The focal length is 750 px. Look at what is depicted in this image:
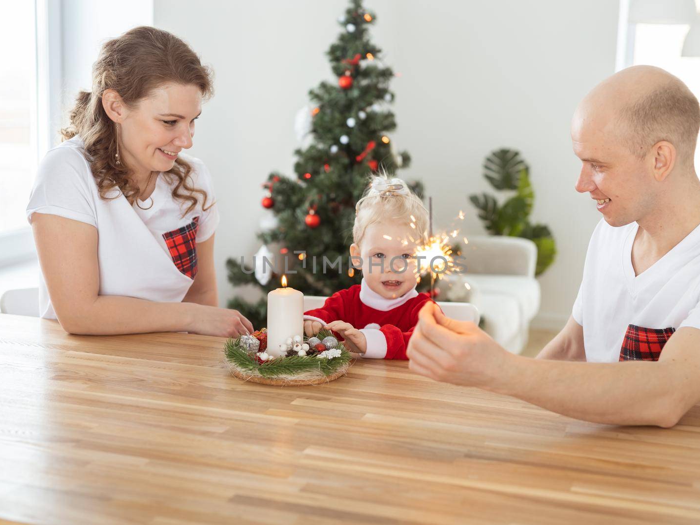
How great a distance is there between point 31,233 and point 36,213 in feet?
4.68

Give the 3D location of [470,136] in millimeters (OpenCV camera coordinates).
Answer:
(863, -905, 5329)

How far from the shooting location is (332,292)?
3.59 meters

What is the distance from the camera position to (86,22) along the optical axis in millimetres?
2915

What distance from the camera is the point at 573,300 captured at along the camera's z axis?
5.16 meters

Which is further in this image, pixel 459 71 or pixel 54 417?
pixel 459 71

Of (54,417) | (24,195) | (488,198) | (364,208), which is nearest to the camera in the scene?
(54,417)

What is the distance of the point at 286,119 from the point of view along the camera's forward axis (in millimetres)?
4161

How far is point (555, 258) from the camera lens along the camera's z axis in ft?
16.9

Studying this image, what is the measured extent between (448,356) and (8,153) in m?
2.32

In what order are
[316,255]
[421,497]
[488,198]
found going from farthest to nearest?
[488,198] → [316,255] → [421,497]

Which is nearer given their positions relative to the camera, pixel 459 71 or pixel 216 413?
pixel 216 413

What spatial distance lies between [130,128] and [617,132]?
3.61 ft

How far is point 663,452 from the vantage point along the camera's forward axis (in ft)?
3.44

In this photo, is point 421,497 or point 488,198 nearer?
point 421,497

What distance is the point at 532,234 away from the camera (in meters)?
5.02

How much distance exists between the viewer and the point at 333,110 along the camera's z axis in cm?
359

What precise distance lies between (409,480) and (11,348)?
96cm

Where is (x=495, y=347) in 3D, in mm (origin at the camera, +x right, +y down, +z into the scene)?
(208, 122, 1065)

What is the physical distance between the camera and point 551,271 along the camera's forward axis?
5.25 m

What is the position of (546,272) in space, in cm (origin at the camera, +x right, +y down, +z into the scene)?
(139, 7, 526)

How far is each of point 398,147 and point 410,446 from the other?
14.7 ft

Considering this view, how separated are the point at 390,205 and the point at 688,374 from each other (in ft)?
2.75
